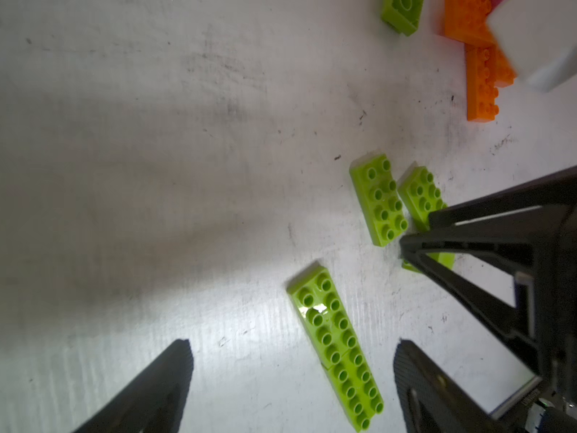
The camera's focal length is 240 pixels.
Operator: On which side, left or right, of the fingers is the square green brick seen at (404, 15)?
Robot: right
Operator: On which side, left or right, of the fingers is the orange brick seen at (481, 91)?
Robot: right
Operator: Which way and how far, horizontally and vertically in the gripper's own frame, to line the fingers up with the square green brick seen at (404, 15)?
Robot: 0.088 meters to the right and 0.134 meters up
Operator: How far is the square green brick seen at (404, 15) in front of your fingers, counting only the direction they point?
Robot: about 0.174 meters
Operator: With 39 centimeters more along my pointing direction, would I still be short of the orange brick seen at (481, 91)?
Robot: no
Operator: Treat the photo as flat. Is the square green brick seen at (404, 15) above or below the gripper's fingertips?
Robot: above
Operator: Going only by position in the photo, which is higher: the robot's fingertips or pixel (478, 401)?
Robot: the robot's fingertips
